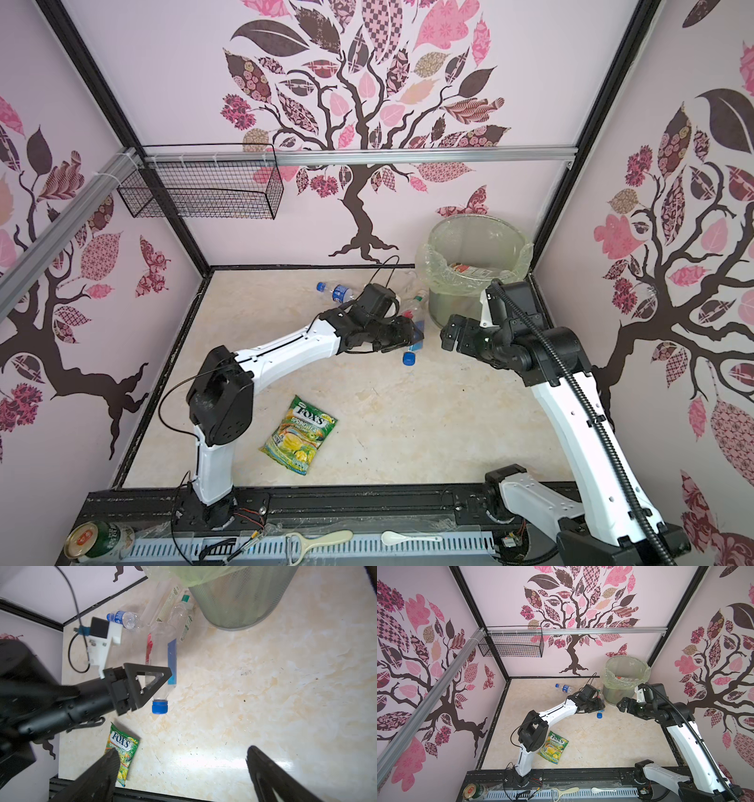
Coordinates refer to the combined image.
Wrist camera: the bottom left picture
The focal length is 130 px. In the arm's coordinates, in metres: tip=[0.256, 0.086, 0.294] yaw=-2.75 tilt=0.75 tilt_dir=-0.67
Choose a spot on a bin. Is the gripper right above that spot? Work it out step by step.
Bin: at (240, 596)
Where the gripper would land: (225, 716)
Offset right in the picture ≈ 0.053 m
Offset up in the picture ≈ 0.200 m
Picture right, in the arm's axes = (cos(yaw), sin(yaw)) = (cos(-2.75), sin(-2.75)) = (-0.924, -0.382)
Picture up, in the arm's axes = (-sin(yaw), cos(yaw)) = (0.382, -0.924)
Move = offset right × picture right + offset up × picture up = 0.053 × (-0.924, -0.382) + 0.200 × (0.382, -0.924) = (0.027, -0.205) m
Goal = tip + move = (0.256, 0.086) + (0.027, -0.205) = (0.283, -0.119) m
Distance to move = √(0.027² + (-0.205)²) = 0.207 m
Lined up (within 0.02 m)? 0.207 ≥ 0.02, so no
